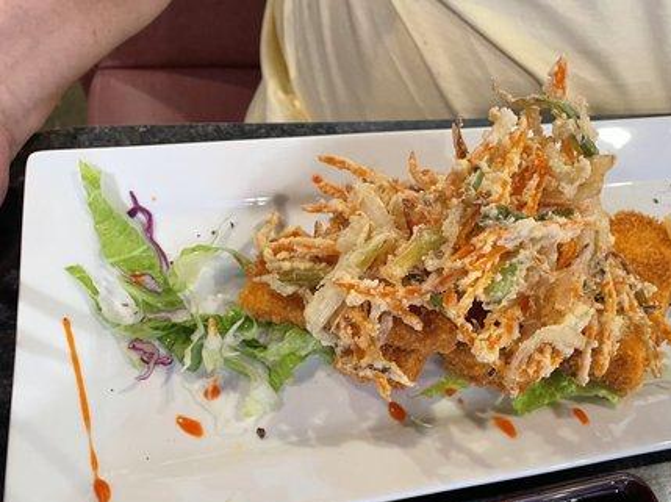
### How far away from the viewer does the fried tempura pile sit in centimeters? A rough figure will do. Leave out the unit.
47

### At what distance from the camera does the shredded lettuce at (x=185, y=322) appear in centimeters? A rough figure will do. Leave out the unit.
50

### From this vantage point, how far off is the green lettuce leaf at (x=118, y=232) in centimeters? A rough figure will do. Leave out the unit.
51

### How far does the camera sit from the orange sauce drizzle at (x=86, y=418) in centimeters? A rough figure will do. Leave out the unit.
48

